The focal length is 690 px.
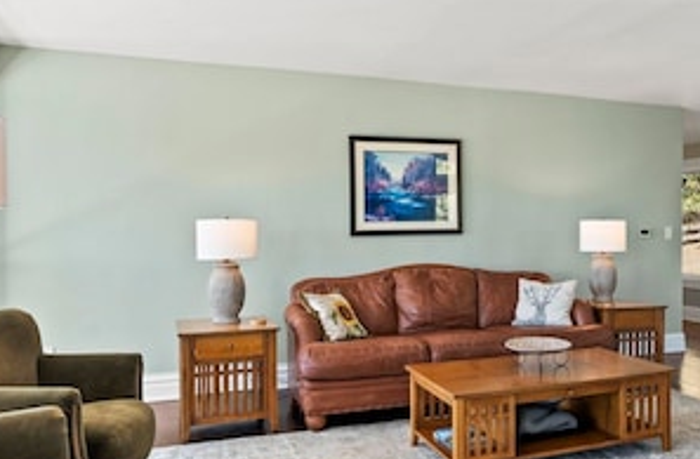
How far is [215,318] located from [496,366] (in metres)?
1.88

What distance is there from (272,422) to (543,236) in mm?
2842

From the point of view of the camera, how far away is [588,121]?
19.2 feet

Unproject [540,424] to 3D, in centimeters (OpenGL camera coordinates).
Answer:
(95, -97, -328)

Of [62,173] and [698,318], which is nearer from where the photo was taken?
[62,173]

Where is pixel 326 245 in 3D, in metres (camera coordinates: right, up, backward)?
(-0.14, -0.13, -5.35)

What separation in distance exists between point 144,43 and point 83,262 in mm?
1493

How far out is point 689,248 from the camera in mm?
8052

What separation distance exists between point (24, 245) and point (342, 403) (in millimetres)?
2323

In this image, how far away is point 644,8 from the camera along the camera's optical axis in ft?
11.2

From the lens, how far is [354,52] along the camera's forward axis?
467cm

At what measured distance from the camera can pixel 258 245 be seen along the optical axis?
510cm

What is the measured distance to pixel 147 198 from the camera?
508 cm

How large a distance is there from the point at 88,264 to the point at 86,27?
1555mm

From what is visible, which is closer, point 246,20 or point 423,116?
point 246,20

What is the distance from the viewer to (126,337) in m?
5.06

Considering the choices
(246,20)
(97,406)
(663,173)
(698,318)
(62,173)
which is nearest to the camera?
(97,406)

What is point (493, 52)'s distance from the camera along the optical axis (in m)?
4.51

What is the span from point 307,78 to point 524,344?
108 inches

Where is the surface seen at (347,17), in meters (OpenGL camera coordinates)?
(0.01, 1.17, -3.89)

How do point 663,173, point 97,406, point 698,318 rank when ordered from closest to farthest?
point 97,406, point 663,173, point 698,318

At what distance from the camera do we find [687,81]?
4.99 meters

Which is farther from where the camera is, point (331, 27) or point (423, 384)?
point (331, 27)
